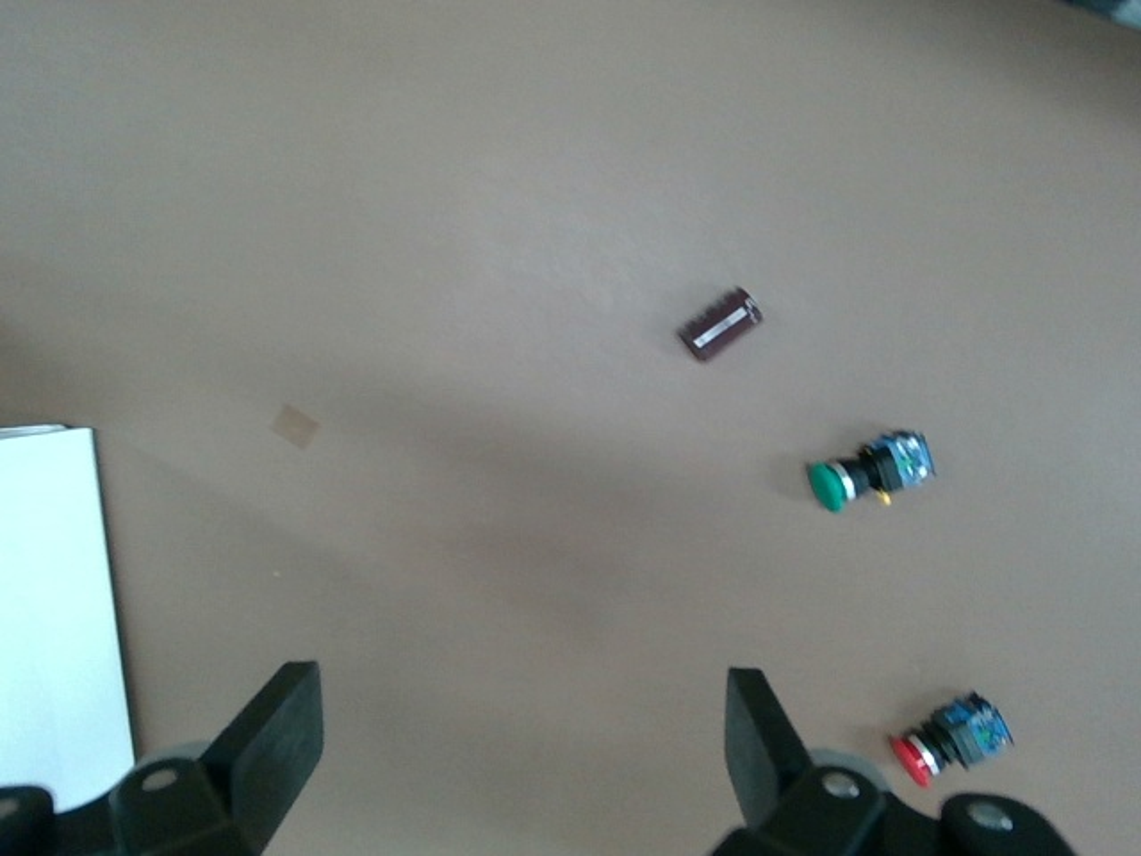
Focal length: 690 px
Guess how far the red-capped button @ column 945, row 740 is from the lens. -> around 51.9 cm
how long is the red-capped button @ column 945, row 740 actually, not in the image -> around 8.1 cm
